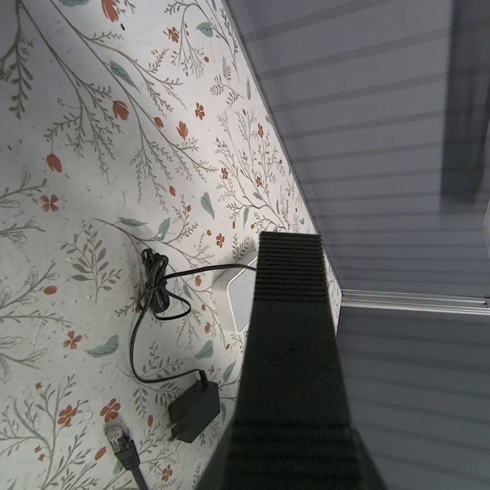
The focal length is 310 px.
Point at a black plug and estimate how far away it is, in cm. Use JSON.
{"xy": [194, 409], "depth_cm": 30.3}
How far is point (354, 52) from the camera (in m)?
0.454
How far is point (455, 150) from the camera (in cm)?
54.0
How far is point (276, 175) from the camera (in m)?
0.541
